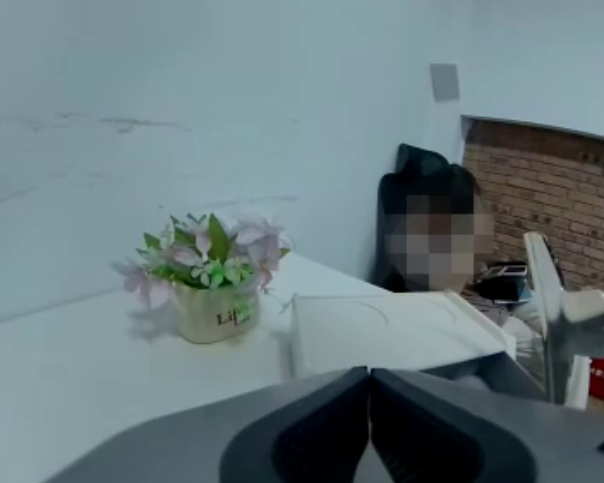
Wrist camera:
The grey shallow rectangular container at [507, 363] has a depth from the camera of 23 cm.
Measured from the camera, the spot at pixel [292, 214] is 75 cm away.
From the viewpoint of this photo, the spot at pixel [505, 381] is 23 cm away.
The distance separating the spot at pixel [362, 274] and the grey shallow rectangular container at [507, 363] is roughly 93 cm.
